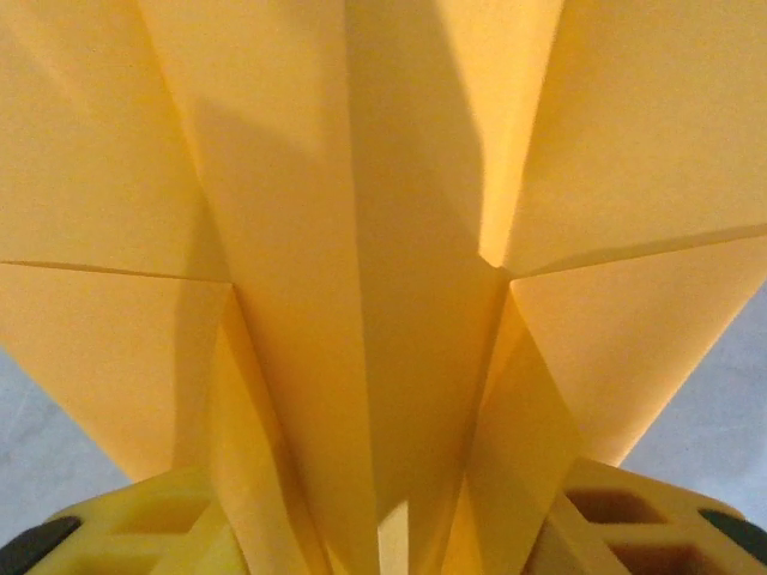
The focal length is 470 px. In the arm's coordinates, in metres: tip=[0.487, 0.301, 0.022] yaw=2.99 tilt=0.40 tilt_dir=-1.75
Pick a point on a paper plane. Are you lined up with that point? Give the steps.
Paper plane: at (397, 301)
Going straight down, the gripper lands at: (385, 466)
Offset right in the picture ≈ 0.002 m
Offset up in the picture ≈ 0.035 m
Picture right, in the arm's axes = (cos(yaw), sin(yaw)) = (cos(2.99), sin(2.99)) = (-0.989, 0.151)
Picture up, in the arm's axes = (-sin(yaw), cos(yaw)) = (-0.151, -0.989)
Move = offset right * picture right + offset up * picture up = 0.002 * (-0.989, 0.151) + 0.035 * (-0.151, -0.989) = (-0.007, -0.034) m
New position = tip + move = (0.487, 0.301) + (-0.007, -0.034) = (0.480, 0.267) m
Length of the move = sqrt((-0.007)^2 + (-0.034)^2) = 0.035 m
Lined up (within 0.02 m)? 0.035 >= 0.02, so no
